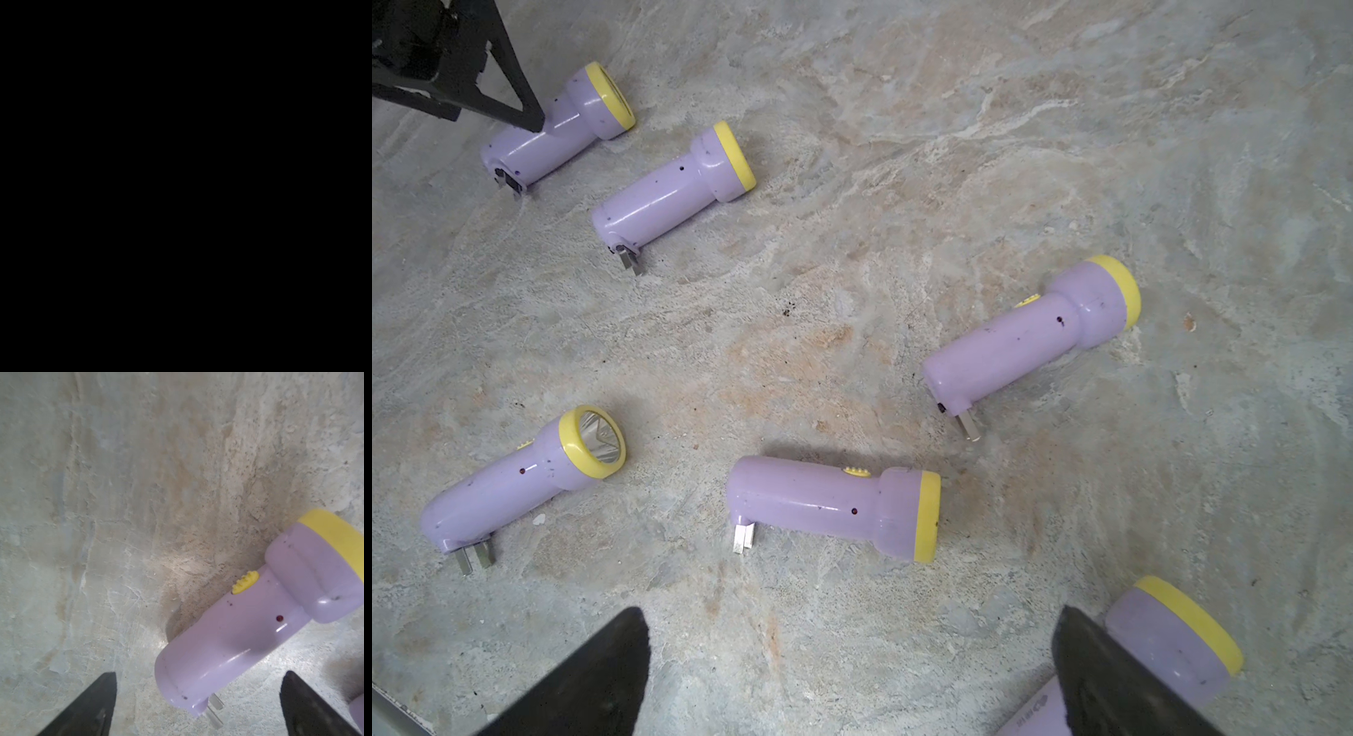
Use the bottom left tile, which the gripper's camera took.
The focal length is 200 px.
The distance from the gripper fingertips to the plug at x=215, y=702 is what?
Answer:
7.2 centimetres
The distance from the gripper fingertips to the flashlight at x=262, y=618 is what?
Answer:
4.0 centimetres
